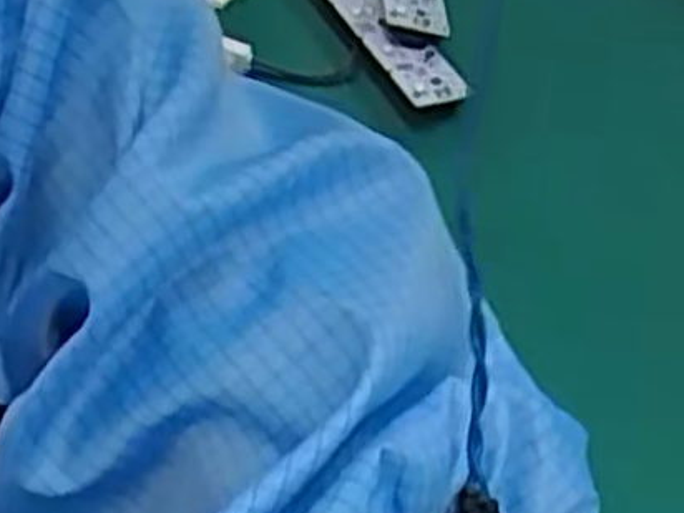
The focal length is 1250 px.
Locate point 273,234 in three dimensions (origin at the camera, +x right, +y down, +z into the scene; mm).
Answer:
(-17, -6, 317)

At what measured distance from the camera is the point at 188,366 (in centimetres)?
29.0

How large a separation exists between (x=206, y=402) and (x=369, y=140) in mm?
83

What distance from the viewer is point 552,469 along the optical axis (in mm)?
329

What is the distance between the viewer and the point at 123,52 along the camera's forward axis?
1.022ft

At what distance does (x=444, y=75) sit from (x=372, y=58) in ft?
0.107

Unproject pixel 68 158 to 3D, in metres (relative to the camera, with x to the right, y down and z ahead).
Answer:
(-0.069, -0.025, 0.318)

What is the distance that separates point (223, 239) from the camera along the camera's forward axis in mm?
308

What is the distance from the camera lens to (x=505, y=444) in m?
0.319

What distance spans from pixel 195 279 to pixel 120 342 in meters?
0.025

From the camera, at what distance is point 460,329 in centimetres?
31.4

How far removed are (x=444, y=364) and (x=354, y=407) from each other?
37mm

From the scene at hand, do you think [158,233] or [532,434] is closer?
[158,233]

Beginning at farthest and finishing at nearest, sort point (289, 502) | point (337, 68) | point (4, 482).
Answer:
point (337, 68) > point (4, 482) > point (289, 502)

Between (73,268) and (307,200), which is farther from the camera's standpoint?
(307,200)

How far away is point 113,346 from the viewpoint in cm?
29.2

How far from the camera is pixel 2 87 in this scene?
302 millimetres

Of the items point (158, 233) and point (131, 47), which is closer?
point (158, 233)

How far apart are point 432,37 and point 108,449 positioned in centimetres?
21.7

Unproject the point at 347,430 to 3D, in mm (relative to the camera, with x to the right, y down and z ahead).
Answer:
(1, 38, 276)

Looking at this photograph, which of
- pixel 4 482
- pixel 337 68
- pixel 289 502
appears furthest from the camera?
pixel 337 68

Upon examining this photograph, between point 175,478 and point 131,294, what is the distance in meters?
0.051

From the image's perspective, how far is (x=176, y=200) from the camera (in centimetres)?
28.1
